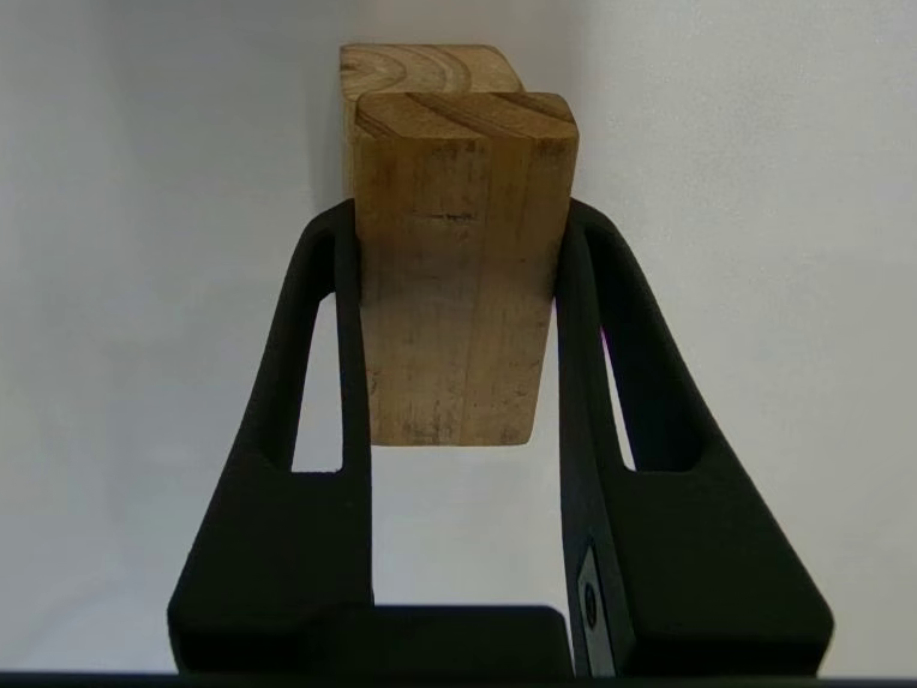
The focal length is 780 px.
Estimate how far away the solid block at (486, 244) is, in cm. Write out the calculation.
True span ~ 3.1 cm
Endpoints: (359, 244), (561, 244)
Span in the image = 561 - 359 = 202 px
Distance from the camera = focal length * true span / span in the image = 780 * 3.1 / 202 = 12.0 cm
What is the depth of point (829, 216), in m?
0.17
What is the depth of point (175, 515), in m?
0.20
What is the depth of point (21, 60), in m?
0.14
